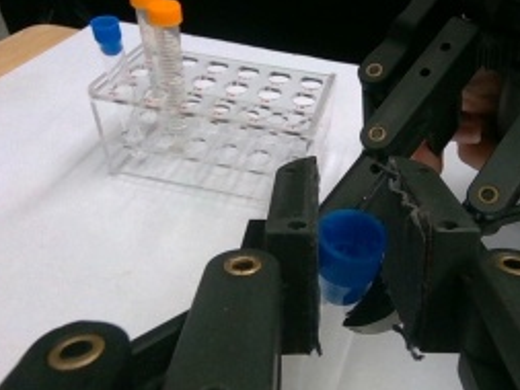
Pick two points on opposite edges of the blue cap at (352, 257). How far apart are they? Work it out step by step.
True span ≈ 1.9 cm
Opposite edges: (352, 210), (352, 302)
Span in the image = 302 - 210 = 92 px
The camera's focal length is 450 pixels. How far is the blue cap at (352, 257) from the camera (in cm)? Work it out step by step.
Distance = focal length × true span / span in the image = 450 × 1.9 / 92 = 9.3 cm
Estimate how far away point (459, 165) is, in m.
0.377
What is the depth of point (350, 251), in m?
0.087
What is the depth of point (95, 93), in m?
0.291
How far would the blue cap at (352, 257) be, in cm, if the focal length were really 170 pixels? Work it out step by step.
Distance = focal length × true span / span in the image = 170 × 1.9 / 92 = 3.5 cm
